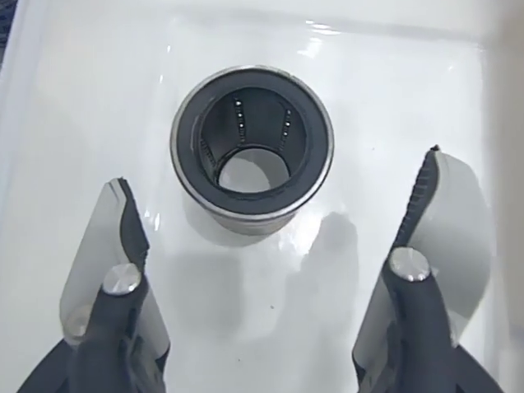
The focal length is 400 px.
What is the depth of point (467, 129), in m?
0.199
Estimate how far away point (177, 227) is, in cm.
18.5
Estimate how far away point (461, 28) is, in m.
0.202
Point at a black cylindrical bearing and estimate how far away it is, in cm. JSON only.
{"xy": [252, 109], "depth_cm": 13.8}
